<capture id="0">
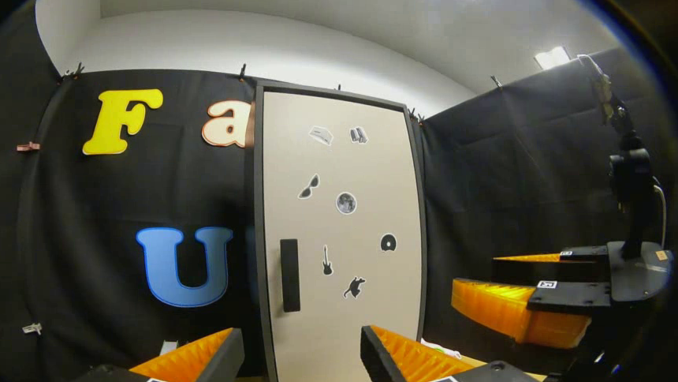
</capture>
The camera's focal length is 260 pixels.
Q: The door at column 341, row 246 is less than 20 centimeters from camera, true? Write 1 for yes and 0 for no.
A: 0
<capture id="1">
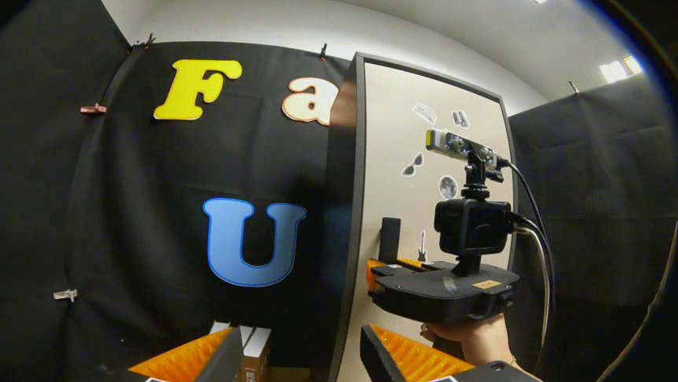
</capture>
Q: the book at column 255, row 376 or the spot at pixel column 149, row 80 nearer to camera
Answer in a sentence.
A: The book at column 255, row 376 sits closer.
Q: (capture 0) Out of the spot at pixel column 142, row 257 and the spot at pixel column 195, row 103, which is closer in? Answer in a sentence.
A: The spot at pixel column 142, row 257 sits closer.
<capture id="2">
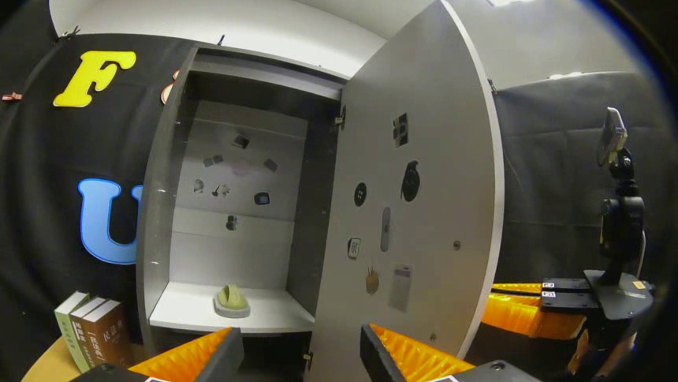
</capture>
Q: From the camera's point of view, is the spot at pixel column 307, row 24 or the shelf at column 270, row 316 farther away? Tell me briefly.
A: Probably the spot at pixel column 307, row 24.
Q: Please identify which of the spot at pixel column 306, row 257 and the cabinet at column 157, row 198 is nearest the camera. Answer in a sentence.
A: The cabinet at column 157, row 198 is nearer.
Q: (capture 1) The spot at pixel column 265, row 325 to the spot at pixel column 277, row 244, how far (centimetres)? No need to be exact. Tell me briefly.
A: ~33 centimeters
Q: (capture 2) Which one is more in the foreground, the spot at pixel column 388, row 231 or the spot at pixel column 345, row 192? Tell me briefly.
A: The spot at pixel column 388, row 231.
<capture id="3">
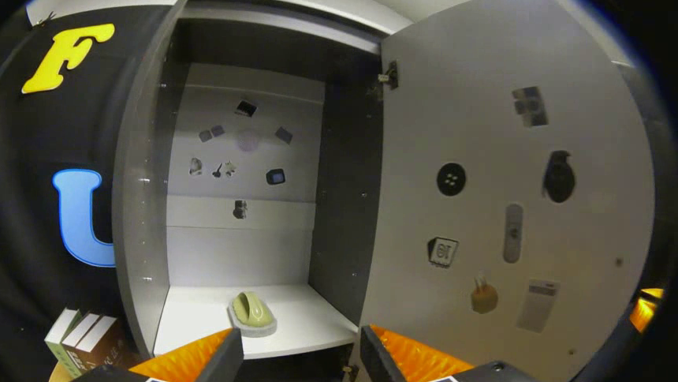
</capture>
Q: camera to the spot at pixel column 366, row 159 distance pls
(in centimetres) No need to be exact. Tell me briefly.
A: Depth: 46 centimeters.
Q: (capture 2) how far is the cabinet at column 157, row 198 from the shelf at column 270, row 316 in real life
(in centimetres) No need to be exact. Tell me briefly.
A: Roughly 38 centimeters.
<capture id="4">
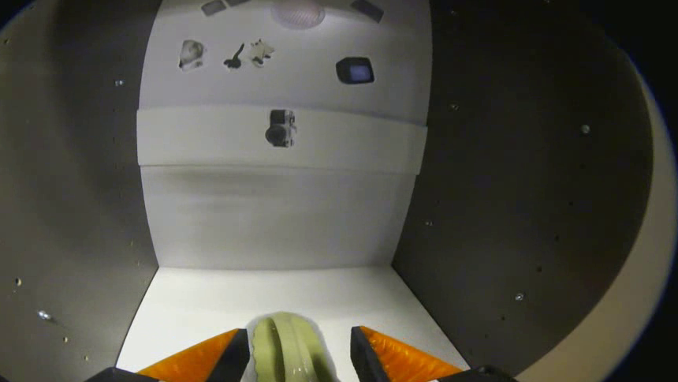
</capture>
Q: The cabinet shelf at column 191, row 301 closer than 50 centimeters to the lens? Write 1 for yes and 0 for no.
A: 1
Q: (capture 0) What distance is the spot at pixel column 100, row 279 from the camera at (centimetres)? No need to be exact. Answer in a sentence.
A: It's roughly 50 centimeters from the lens.
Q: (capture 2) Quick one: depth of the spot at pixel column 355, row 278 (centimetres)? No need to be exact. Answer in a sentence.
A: The spot at pixel column 355, row 278 sits about 39 centimeters away.
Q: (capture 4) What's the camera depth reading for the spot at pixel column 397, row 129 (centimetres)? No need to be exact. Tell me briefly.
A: Estimated at 33 centimeters.
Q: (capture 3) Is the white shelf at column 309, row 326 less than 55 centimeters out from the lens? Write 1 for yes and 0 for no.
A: 1
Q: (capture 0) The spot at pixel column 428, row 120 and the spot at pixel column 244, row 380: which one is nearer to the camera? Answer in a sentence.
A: The closer one is the spot at pixel column 244, row 380.
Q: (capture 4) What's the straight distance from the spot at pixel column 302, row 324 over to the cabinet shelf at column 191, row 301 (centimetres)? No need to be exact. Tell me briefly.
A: Close to 15 centimeters.
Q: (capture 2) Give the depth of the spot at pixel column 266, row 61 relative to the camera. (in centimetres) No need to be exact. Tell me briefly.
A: Somewhere near 51 centimeters.
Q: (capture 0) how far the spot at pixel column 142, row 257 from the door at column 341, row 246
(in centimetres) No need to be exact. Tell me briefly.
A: approx 65 centimeters
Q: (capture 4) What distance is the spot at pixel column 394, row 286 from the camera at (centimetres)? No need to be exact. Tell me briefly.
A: Maybe 35 centimeters.
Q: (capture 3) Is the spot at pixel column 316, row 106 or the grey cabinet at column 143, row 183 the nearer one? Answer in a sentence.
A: Pretty sure it's the grey cabinet at column 143, row 183.
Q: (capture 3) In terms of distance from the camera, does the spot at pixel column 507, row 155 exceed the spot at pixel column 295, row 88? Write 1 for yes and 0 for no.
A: 0
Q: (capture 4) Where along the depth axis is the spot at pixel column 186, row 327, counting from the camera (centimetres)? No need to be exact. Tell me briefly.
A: 20 centimeters, roughly.
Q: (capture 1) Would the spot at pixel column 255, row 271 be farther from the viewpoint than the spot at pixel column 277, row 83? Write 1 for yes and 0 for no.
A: 0
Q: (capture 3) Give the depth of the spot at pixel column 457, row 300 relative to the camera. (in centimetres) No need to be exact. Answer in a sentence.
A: Its depth is about 24 centimeters.
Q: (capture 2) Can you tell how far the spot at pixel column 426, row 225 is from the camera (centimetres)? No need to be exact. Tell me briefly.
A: Roughly 29 centimeters.
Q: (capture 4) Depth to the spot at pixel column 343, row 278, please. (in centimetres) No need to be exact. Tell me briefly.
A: Roughly 35 centimeters from the viewpoint.
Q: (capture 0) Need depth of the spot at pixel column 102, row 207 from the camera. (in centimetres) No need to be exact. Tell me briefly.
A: Somewhere near 56 centimeters.
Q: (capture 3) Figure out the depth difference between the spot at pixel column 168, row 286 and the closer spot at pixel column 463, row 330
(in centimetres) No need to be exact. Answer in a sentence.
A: That's about 23 centimeters.
